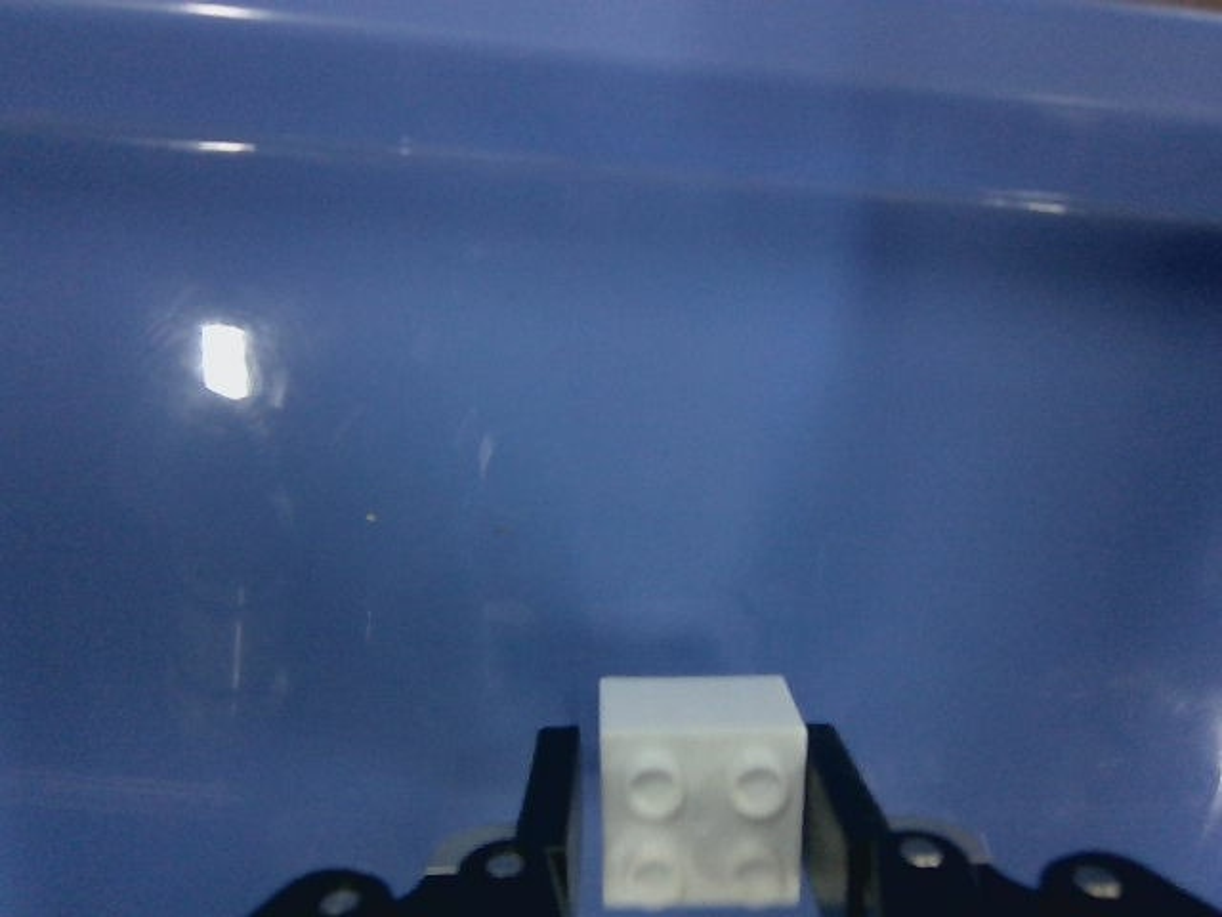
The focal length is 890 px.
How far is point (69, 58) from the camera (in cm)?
12.0
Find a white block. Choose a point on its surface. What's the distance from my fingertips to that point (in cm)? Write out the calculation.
Where the fingertips would meet: pixel (684, 779), depth ≈ 16.0 cm
White block: pixel (701, 753), depth ≈ 14.0 cm
Forward = object depth − fingertip depth = 14.0 − 16.0 = -2.0 cm
Right of the fingertips ≈ 0.1 cm
Down from the fingertips ≈ -1.1 cm
Straight-line distance = √(forward² + right² + down²) = √((-2.0)² + 0.1² + (-1.1)²) = 2.3 cm
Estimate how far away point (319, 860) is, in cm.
16.8
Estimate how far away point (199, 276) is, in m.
0.145
